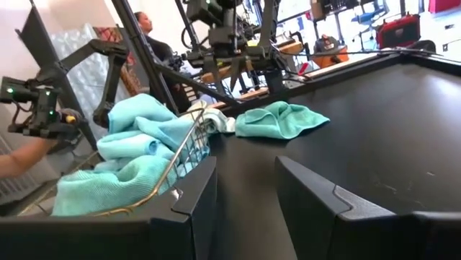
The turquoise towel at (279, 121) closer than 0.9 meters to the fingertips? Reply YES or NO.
YES.
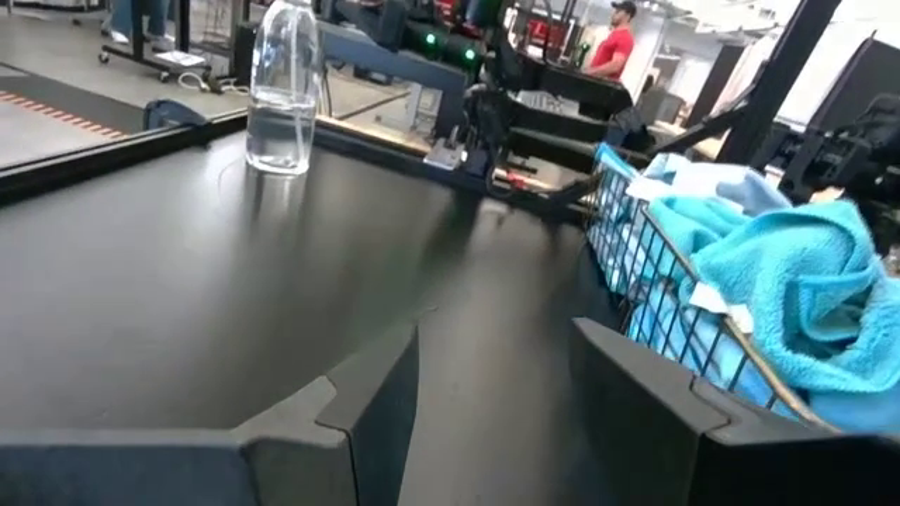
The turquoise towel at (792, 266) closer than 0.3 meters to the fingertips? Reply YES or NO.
YES.
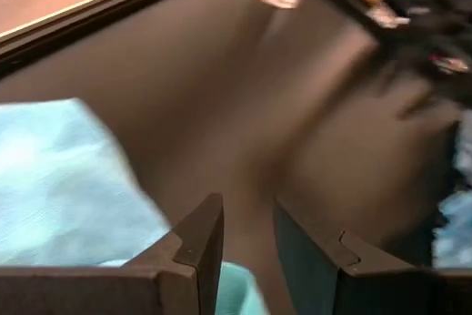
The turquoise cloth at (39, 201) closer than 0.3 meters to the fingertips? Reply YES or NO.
YES.
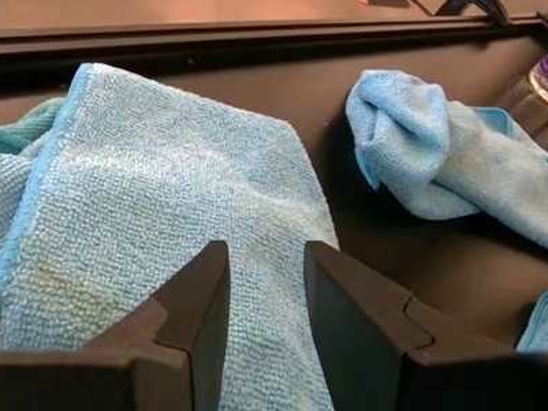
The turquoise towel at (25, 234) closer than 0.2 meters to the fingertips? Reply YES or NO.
YES.
